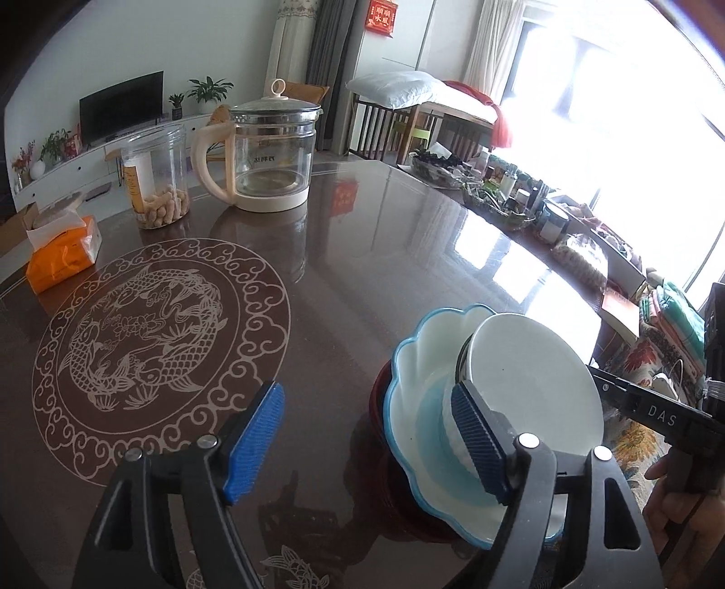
1. I'd like the distance from the camera to the blue-rimmed scalloped dish. Measure in centimetres. Digits only.
15.7
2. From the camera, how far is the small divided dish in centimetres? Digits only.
not in this picture
3. More than 30 centimeters between the camera and the white bowl at (534, 390)?
nope
